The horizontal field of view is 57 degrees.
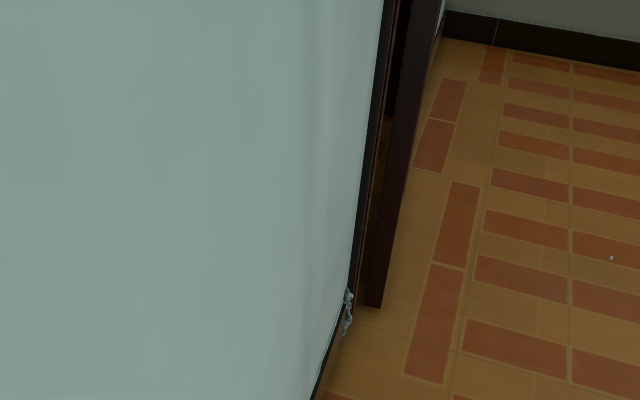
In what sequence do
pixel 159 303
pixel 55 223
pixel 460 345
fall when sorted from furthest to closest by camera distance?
pixel 460 345 > pixel 159 303 > pixel 55 223

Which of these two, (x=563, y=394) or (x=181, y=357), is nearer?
(x=181, y=357)

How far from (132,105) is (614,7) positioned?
2.427 metres

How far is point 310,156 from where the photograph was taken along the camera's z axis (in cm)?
61.9

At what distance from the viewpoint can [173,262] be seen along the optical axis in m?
0.338

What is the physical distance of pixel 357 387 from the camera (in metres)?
1.231

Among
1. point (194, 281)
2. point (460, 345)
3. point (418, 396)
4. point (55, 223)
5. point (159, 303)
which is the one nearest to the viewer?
point (55, 223)

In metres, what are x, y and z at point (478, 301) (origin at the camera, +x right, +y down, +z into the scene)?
(0.380, 0.243, 1.424)

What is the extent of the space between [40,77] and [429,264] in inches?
54.22

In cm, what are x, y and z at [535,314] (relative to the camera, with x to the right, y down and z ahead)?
(50.9, 27.1, 140.3)

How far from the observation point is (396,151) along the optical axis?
1.084m

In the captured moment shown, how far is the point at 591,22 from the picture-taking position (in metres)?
2.309

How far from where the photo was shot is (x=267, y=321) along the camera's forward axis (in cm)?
60.8

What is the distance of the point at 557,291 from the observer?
1462 mm

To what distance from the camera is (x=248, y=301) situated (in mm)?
517

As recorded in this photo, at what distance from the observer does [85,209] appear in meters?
0.240

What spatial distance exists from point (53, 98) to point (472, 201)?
159.0cm

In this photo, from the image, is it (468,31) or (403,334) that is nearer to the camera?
(403,334)

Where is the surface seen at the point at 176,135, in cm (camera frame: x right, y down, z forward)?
(-7.4, -3.3, 30.4)

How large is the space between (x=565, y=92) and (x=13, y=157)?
2.291 metres

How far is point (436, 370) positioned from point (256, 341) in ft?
2.597

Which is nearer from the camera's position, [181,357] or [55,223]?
[55,223]

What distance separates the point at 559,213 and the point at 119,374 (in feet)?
5.210
